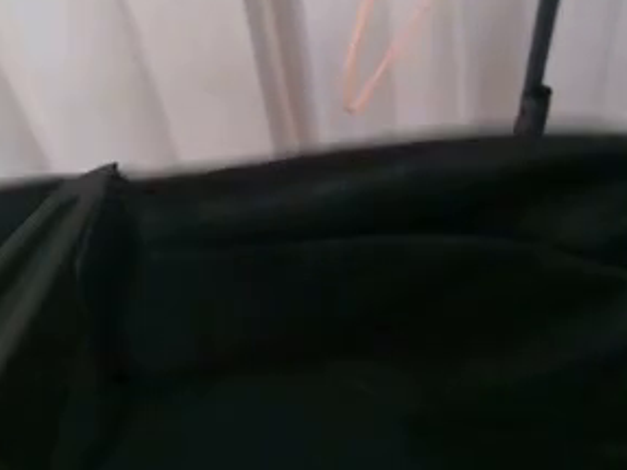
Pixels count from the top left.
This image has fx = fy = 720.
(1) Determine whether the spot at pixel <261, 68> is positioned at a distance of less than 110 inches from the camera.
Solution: yes
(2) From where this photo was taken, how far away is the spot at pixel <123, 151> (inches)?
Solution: roughly 47.0 inches
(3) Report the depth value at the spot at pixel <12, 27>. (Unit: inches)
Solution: roughly 39.3 inches
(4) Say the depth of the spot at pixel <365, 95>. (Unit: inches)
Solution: roughly 48.3 inches
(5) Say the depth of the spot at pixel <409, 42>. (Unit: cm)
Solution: roughly 115.3 centimetres
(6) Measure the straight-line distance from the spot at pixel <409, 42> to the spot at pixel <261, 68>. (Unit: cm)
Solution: roughly 24.6 centimetres
